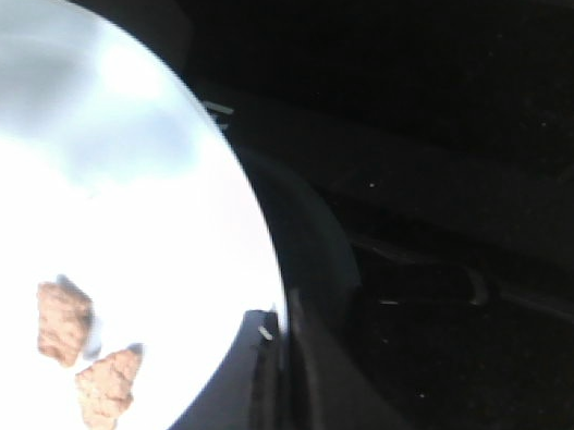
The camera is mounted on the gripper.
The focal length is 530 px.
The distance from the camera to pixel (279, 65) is 0.190m.
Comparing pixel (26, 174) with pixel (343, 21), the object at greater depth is pixel (343, 21).
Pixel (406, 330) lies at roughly 0.171m from the camera.
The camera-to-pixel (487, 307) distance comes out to 0.166m.
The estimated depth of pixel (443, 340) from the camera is 0.168m.
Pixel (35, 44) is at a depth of 0.131m.
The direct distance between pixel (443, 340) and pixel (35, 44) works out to 0.141m.
